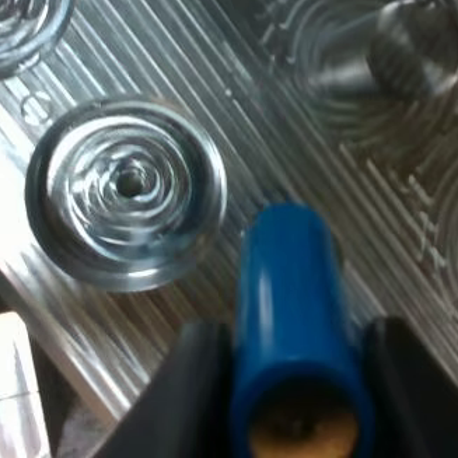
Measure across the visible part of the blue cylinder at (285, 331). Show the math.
Real size ≈ 1.5 cm
Edge pixels: (237, 331), (352, 331)
Size in pixels = 352 - 237 = 115 px
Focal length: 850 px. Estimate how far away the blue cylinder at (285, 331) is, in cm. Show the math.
Distance = focal length × real size / size in pixels = 850 × 1.5 / 115 = 11.1 cm
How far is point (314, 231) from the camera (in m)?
0.141
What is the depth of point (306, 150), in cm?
17.9
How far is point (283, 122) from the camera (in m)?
0.178
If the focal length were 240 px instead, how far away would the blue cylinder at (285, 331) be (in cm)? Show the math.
Distance = focal length × real size / size in pixels = 240 × 1.5 / 115 = 3.1 cm
